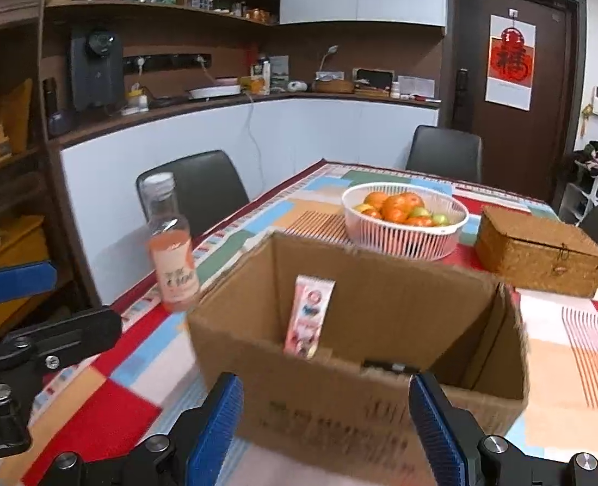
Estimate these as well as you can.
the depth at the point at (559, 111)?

The range from the camera to the point at (559, 111) is 170.2 cm.

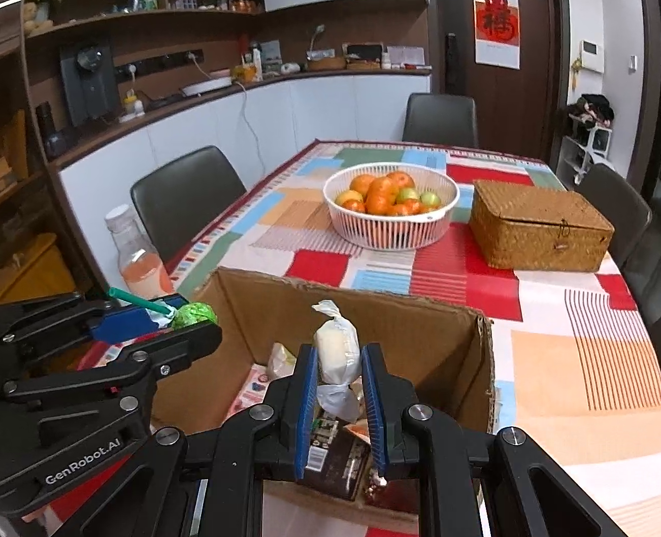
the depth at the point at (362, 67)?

The range from the camera to the point at (362, 67) is 165.9 cm.

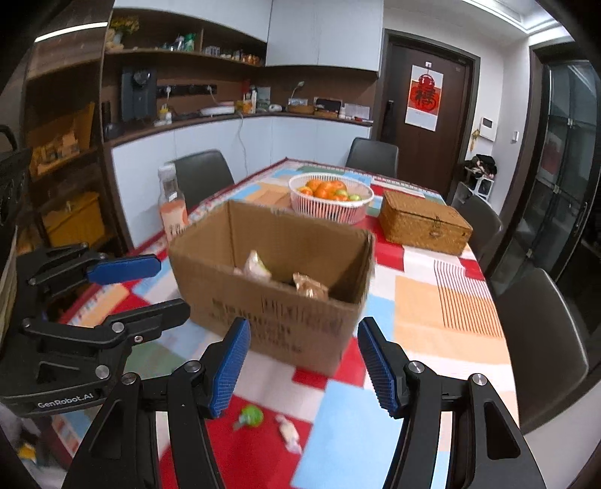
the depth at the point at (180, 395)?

The range from the camera to the point at (180, 395) is 6.0 cm.

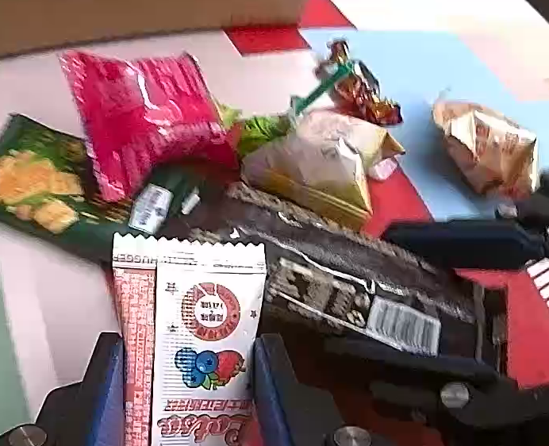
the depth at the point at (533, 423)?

The range from the camera to the point at (533, 423) is 9.7 cm.

